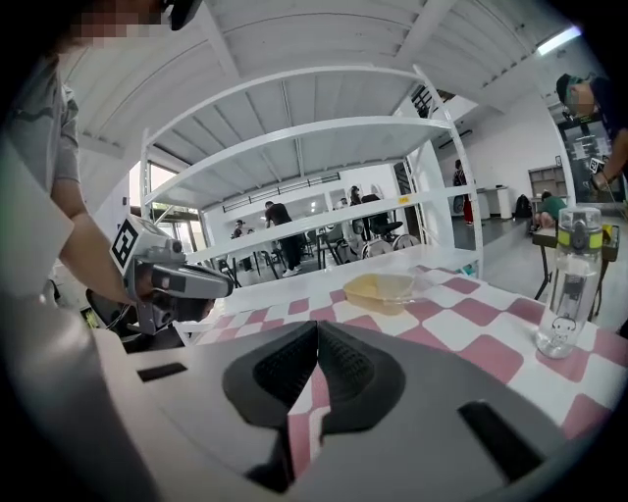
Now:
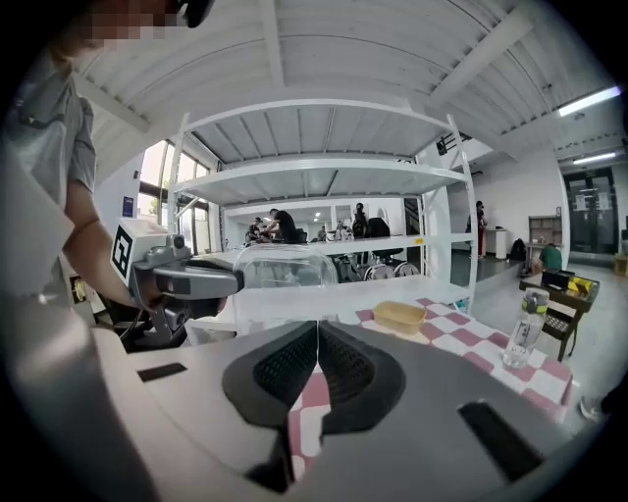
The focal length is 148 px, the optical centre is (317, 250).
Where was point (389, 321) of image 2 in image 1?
[362, 299]
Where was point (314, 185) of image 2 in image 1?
[283, 167]
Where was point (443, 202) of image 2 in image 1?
[430, 161]
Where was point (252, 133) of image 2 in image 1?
[211, 131]
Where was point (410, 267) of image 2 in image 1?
[409, 238]
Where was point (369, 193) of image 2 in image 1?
[347, 164]
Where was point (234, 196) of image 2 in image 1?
[207, 196]
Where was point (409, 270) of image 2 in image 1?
[408, 241]
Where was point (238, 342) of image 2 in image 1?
on the gripper
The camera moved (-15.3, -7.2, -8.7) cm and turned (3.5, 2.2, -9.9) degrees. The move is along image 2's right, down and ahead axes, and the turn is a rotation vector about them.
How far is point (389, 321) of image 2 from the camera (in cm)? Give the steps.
In image 1: (362, 299)
Lens distortion: too large to triangulate
Depth ~ 40.7 cm
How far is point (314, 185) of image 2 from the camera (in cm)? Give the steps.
In image 1: (283, 167)
Lens distortion: too large to triangulate
Depth ~ 101.7 cm
